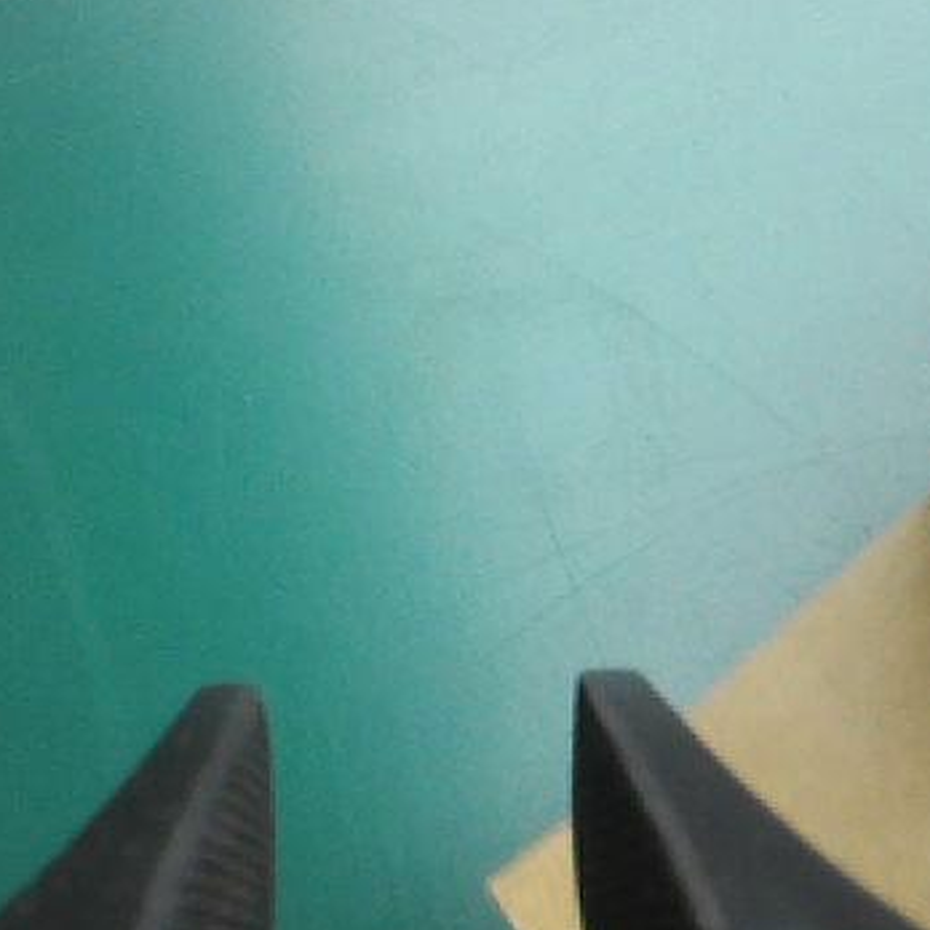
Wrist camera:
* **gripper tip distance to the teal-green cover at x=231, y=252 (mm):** 397
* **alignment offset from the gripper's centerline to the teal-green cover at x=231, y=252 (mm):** left by 63 and down by 44
